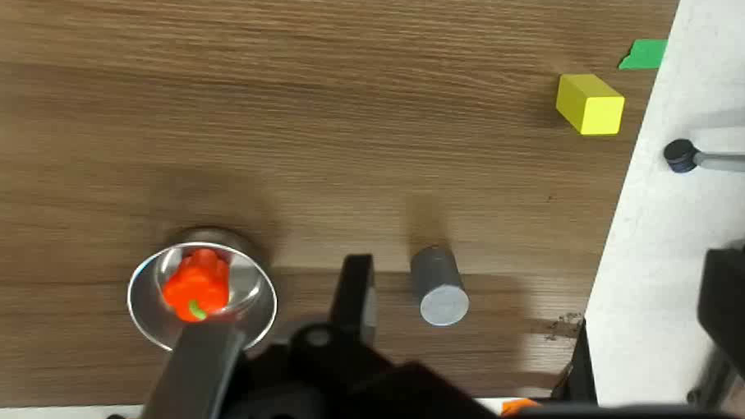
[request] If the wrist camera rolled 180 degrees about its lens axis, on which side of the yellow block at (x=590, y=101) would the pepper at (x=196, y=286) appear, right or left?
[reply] Right.
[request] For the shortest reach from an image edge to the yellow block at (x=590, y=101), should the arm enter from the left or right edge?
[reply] Right.
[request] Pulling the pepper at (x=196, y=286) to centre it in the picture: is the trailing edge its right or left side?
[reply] Left.
